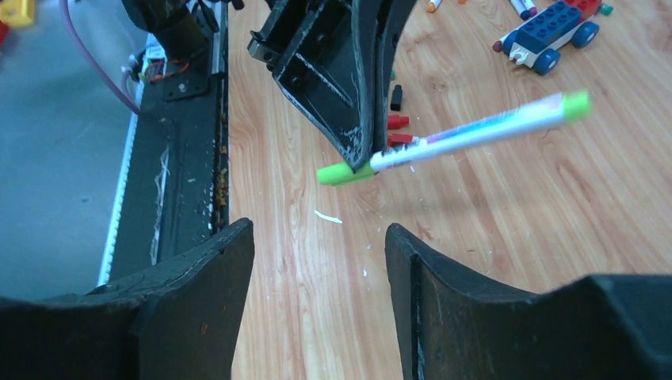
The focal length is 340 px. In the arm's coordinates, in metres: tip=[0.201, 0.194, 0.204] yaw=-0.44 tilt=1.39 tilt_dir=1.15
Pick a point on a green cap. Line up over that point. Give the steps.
Green cap: pixel (337, 174)
Spot straight below the gripper: (354, 307)
Gap right in the image ≈ 0.003 m
Gap up in the image ≈ 0.049 m
Image right, in the arm's axes = (cos(yaw), sin(yaw)) = (cos(-0.44), sin(-0.44)) = (0.905, -0.426)
Image up, in the arm's axes = (-sin(yaw), cos(yaw)) = (0.426, 0.905)
Move = gap right · image right + gap up · image up = 0.003 · (0.905, -0.426) + 0.049 · (0.426, 0.905) = (0.024, 0.043) m
Target = tip + move = (0.201, 0.194) + (0.024, 0.043) = (0.225, 0.237) m
Distance to move = √(0.024² + 0.043²) = 0.049 m
Already lined up (within 0.02 m)? 0.049 ≥ 0.02, so no
